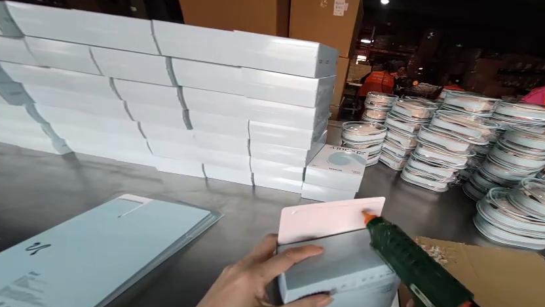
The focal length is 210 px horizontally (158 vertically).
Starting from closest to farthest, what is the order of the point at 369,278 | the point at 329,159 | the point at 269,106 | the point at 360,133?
the point at 369,278, the point at 269,106, the point at 329,159, the point at 360,133

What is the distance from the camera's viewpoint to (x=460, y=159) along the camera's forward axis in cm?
44.7

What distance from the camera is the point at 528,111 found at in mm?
385

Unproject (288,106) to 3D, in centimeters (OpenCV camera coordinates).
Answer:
(3.1, -12.2, 41.3)

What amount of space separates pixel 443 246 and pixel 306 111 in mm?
475

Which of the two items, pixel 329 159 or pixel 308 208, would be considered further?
pixel 329 159

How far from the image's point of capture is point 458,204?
0.54m

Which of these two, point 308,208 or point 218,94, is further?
point 218,94

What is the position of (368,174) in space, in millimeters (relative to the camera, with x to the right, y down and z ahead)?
(380, 115, 779)

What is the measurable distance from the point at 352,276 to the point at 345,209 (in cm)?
8.6

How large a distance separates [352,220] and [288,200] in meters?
0.37

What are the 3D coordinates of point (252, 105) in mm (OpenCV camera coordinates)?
(-35, -127, 452)

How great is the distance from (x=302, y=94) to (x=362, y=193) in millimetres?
646

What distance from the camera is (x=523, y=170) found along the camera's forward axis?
0.35 metres

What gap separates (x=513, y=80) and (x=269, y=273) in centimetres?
646.6

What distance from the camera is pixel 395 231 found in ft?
0.62

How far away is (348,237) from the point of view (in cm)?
24.3

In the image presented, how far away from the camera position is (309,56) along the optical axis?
0.32 m

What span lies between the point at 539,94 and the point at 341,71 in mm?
1373

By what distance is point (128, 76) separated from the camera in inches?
20.65

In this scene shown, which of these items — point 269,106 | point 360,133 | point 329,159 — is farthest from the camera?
point 360,133

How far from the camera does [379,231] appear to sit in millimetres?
201
